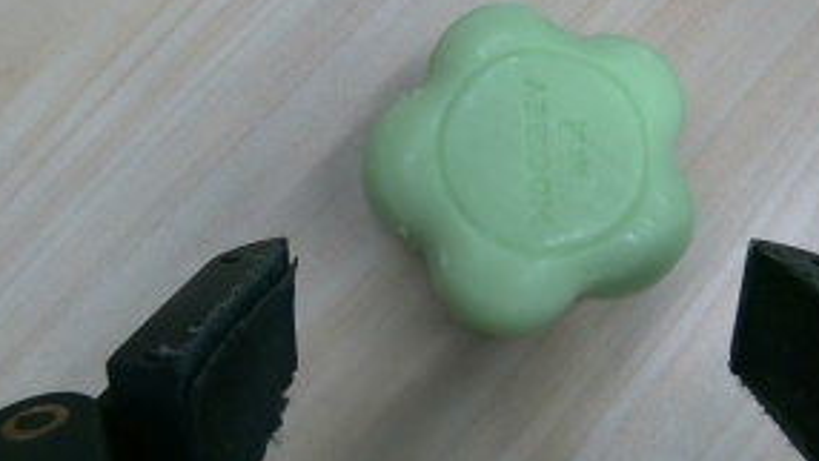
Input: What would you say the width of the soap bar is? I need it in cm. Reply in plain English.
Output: About 5.9 centimeters.
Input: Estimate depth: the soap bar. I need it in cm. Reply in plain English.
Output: 11.1 centimeters or so.
